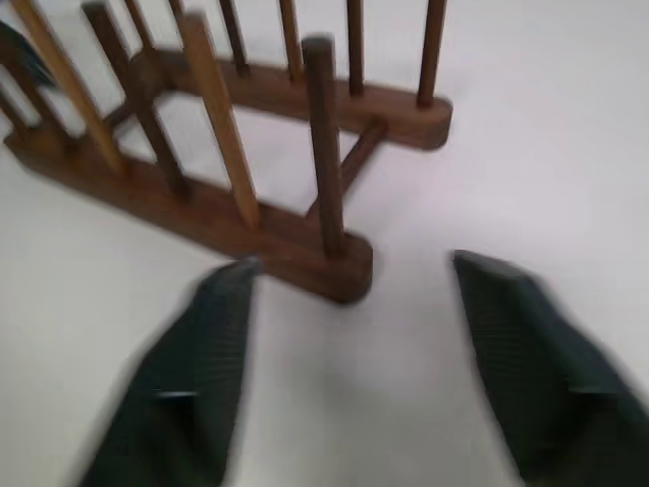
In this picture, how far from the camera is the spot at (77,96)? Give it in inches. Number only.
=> 6.6
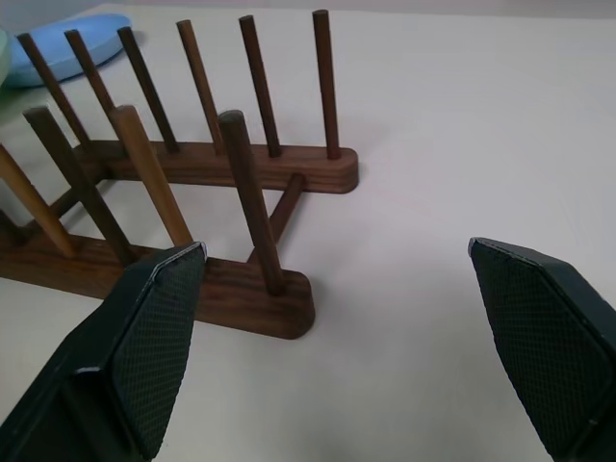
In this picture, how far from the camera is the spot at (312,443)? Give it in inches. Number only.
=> 5.5
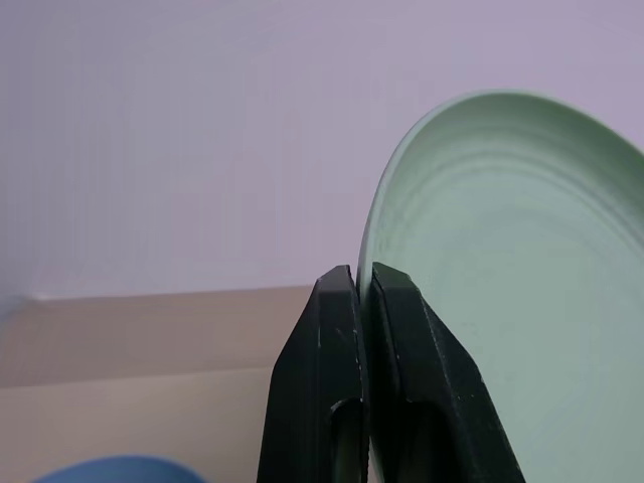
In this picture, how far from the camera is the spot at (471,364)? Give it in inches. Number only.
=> 2.6
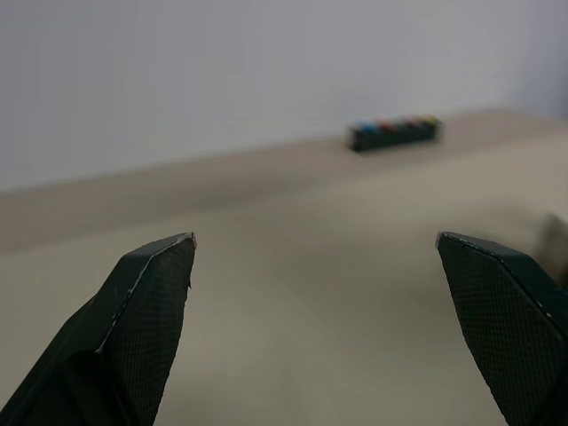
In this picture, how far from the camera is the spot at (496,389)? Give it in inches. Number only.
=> 2.9
